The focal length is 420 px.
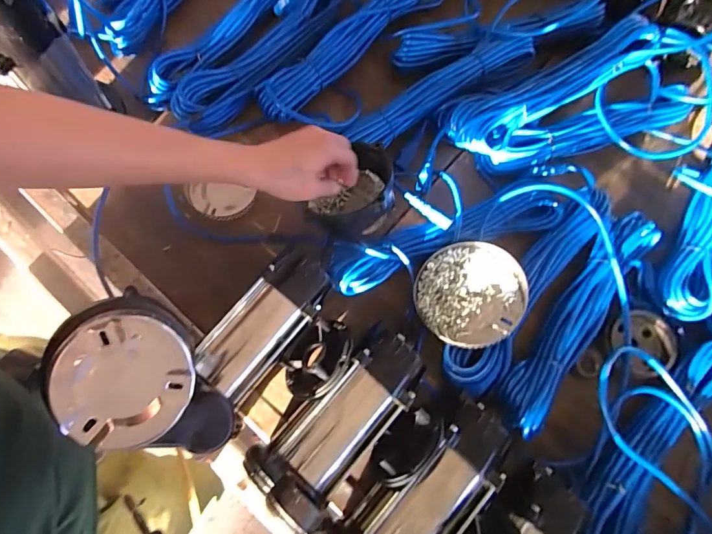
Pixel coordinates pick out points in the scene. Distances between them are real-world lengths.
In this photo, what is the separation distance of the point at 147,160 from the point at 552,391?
1.796ft

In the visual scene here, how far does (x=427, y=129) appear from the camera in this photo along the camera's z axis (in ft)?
2.253

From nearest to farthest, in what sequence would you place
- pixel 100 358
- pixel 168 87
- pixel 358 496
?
pixel 100 358
pixel 358 496
pixel 168 87

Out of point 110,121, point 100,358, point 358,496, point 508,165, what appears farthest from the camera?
point 508,165

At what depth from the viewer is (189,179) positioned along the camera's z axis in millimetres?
394

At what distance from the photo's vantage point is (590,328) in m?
0.620

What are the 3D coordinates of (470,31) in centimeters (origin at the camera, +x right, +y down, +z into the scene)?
(17.9, -37.6, 70.2)

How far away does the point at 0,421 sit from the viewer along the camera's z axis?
32.4 centimetres

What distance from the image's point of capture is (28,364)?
43.3 centimetres

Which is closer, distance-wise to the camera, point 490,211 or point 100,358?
point 100,358

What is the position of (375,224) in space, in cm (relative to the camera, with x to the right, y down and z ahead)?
(2.3, -5.7, 57.4)

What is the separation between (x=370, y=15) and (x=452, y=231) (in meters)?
0.372

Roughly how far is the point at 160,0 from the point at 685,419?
3.170ft

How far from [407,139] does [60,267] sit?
55.4 centimetres

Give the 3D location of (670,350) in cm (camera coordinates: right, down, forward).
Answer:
(42.6, 11.4, 63.3)

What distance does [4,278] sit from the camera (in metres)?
1.327

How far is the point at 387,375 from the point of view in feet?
1.680

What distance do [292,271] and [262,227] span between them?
0.436 ft

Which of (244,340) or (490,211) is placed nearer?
(244,340)

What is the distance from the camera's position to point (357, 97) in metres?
0.675

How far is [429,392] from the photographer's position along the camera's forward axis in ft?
1.865

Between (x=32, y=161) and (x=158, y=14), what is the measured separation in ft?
1.604
